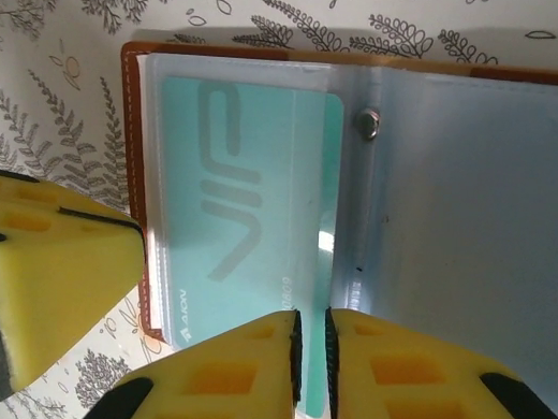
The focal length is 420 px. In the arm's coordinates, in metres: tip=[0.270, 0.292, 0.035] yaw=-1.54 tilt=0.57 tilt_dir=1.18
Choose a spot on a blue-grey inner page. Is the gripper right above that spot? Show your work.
Blue-grey inner page: pixel (520, 213)
Spot straight below the gripper: (341, 300)
Error right in the picture: about 0.038 m
Error up in the picture: about 0.028 m
Picture right, in the arm's axes = (cos(yaw), sin(yaw)) = (cos(-1.54), sin(-1.54)) = (0.031, -1.000)
Picture up, in the arm's axes = (-sin(yaw), cos(yaw)) = (1.000, 0.031)
Move = error right * picture right + error up * picture up = 0.038 * (0.031, -1.000) + 0.028 * (1.000, 0.031) = (0.029, -0.037) m
Target = tip + move = (0.270, 0.292) + (0.029, -0.037) = (0.299, 0.255) m
Length of the move = sqrt(0.029^2 + (-0.037)^2) = 0.047 m
Lined up (within 0.02 m)? 0.047 >= 0.02, so no
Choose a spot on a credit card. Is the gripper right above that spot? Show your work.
Credit card: pixel (243, 202)
Spot straight below the gripper: (341, 300)
Error right in the picture: about -0.025 m
Error up in the picture: about 0.023 m
Picture right, in the arm's axes = (cos(yaw), sin(yaw)) = (cos(-1.54), sin(-1.54)) = (0.031, -1.000)
Picture up, in the arm's axes = (-sin(yaw), cos(yaw)) = (1.000, 0.031)
Move = error right * picture right + error up * picture up = -0.025 * (0.031, -1.000) + 0.023 * (1.000, 0.031) = (0.022, 0.026) m
Target = tip + move = (0.270, 0.292) + (0.022, 0.026) = (0.292, 0.318) m
Length of the move = sqrt(0.022^2 + 0.026^2) = 0.034 m
Lined up (within 0.02 m)? 0.034 >= 0.02, so no
